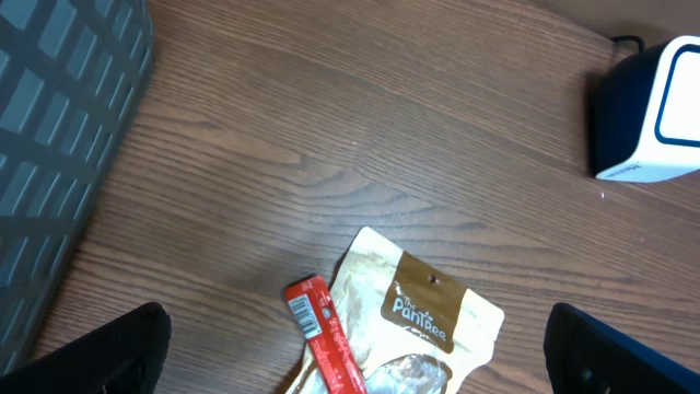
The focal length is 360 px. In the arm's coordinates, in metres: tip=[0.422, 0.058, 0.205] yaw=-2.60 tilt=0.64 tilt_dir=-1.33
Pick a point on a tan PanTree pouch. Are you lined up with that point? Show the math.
Tan PanTree pouch: at (421, 326)
Going straight down, the gripper lands at: (296, 275)
Offset right in the picture ≈ 0.100 m
Offset up in the picture ≈ -0.039 m
Picture right, in the arm's axes = (cos(yaw), sin(yaw)) = (cos(-2.60), sin(-2.60)) = (-0.857, -0.516)
Picture up, in the arm's axes = (-sin(yaw), cos(yaw)) = (0.516, -0.857)
Move = offset right × picture right + offset up × picture up = 0.100 × (-0.857, -0.516) + (-0.039) × (0.516, -0.857) = (-0.106, -0.018) m
Goal = tip + move = (0.422, 0.058) + (-0.106, -0.018) = (0.316, 0.040) m
Length of the move = √((-0.106)² + (-0.018)²) = 0.108 m
Lined up (within 0.02 m)? 0.108 ≥ 0.02, so no
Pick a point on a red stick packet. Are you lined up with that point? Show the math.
Red stick packet: at (307, 294)
Going straight down, the gripper lands at: (296, 275)
Offset right in the picture ≈ 0.009 m
Offset up in the picture ≈ -0.015 m
Picture right, in the arm's axes = (cos(yaw), sin(yaw)) = (cos(-2.60), sin(-2.60)) = (-0.857, -0.516)
Picture up, in the arm's axes = (-sin(yaw), cos(yaw)) = (0.516, -0.857)
Move = offset right × picture right + offset up × picture up = 0.009 × (-0.857, -0.516) + (-0.015) × (0.516, -0.857) = (-0.015, 0.008) m
Goal = tip + move = (0.422, 0.058) + (-0.015, 0.008) = (0.407, 0.066) m
Length of the move = √((-0.015)² + 0.008²) = 0.017 m
Lined up (within 0.02 m)? 0.017 < 0.02, so yes
